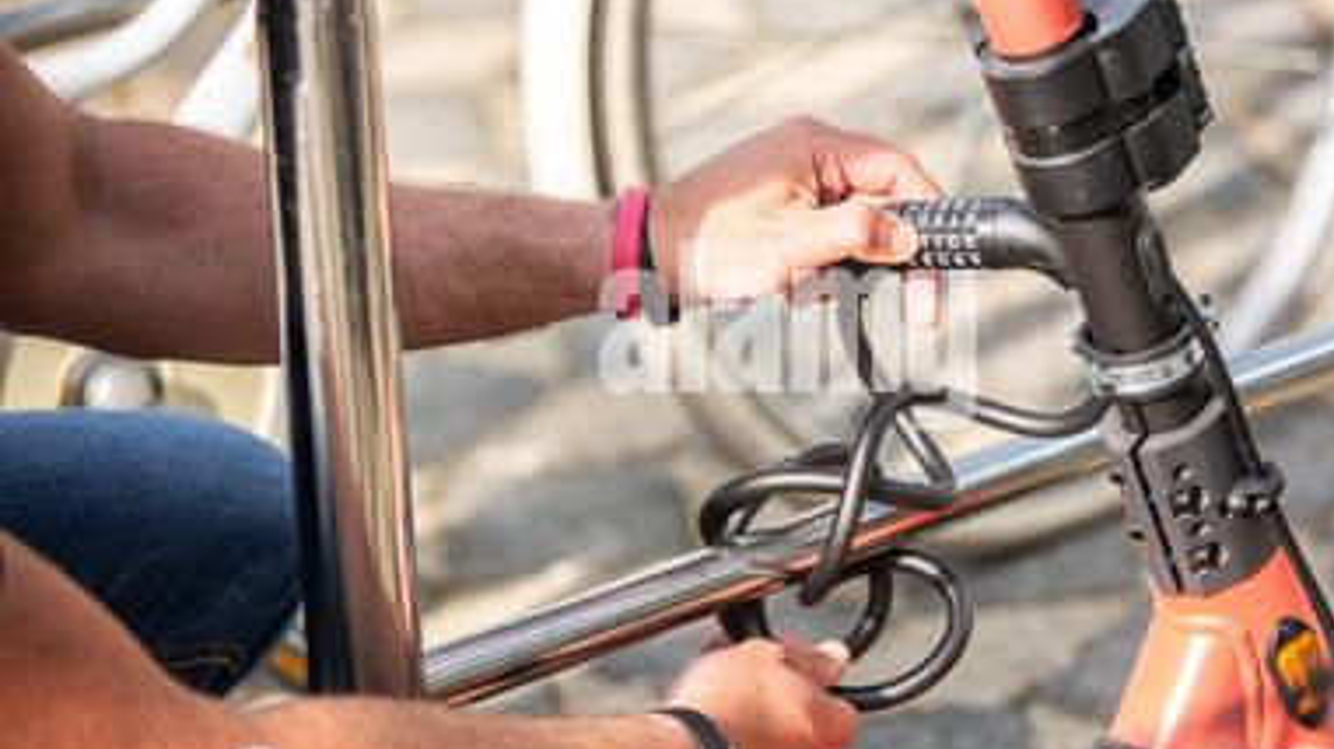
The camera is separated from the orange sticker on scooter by 1.94 metres.
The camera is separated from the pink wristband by 1.98 metres.
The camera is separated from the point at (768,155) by 1.95 metres.
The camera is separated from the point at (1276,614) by 1.92 metres.
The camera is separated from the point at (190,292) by 2.01 metres.
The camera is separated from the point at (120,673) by 1.58 metres.
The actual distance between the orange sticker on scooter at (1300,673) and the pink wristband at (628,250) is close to 0.37 metres.
